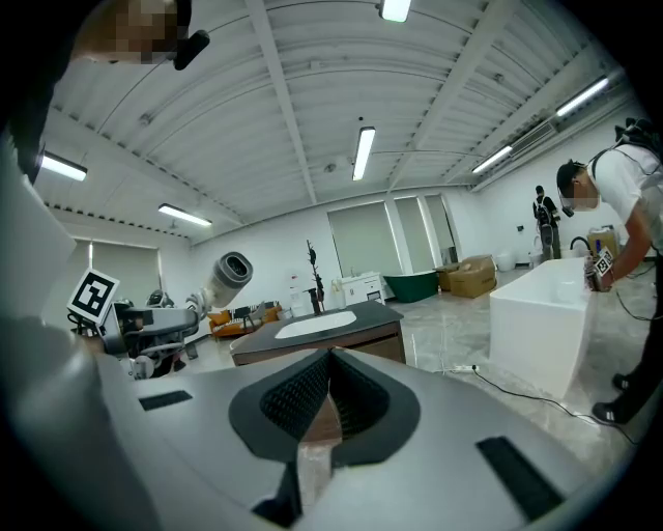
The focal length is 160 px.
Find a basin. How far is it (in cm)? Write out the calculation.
Pixel: (329, 322)
Edge pixels: (277, 333), (355, 315)
Size in pixels = √((355 - 277)² + (333 - 315)²) = 80 px
True size ≈ 45.1 cm
Distance from the camera = focal length × true size / size in pixels = 160 × 45.1 / 80 = 90.2 cm
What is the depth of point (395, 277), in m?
3.172
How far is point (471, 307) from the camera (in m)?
1.915
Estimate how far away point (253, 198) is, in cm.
290.1
